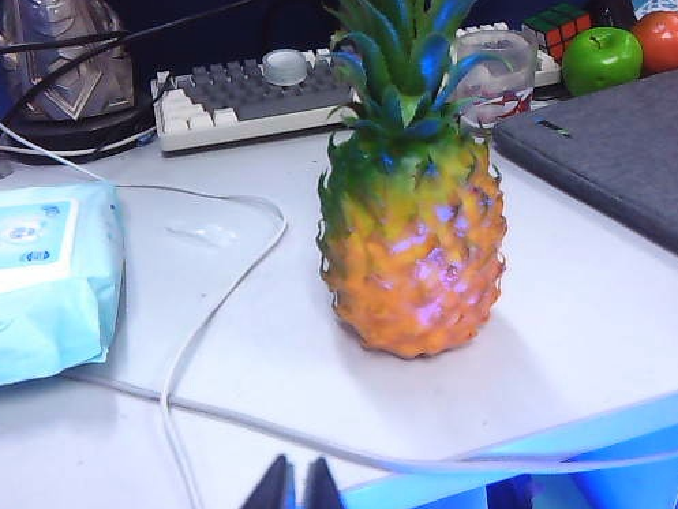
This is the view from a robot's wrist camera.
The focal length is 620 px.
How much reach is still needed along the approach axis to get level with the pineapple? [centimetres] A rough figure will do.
19
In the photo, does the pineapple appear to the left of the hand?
no
